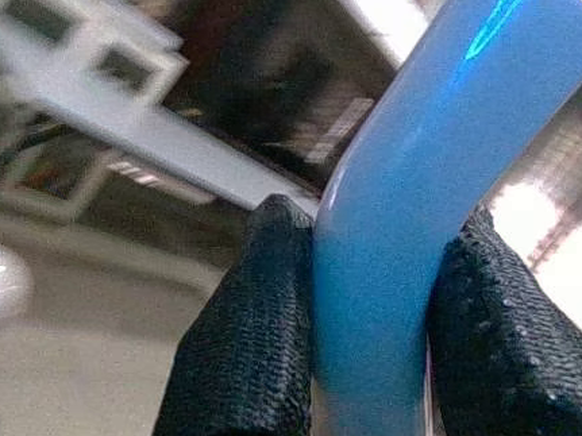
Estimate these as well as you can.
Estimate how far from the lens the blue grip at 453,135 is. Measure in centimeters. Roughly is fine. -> About 7 centimetres.
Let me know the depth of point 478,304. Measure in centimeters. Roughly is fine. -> About 7 centimetres.
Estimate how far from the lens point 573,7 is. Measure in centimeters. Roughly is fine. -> About 7 centimetres.
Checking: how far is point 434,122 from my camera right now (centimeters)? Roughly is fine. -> About 7 centimetres.
